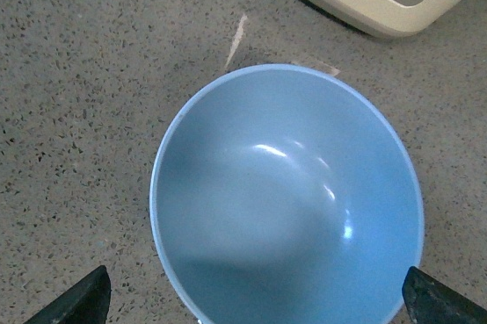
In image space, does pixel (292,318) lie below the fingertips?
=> yes
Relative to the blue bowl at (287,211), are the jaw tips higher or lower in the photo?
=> lower
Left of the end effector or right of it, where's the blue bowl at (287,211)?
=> right
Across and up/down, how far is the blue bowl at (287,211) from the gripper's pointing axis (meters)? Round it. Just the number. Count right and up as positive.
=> 0.03, -0.04
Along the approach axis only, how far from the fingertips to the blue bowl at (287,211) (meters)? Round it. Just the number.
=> 0.10
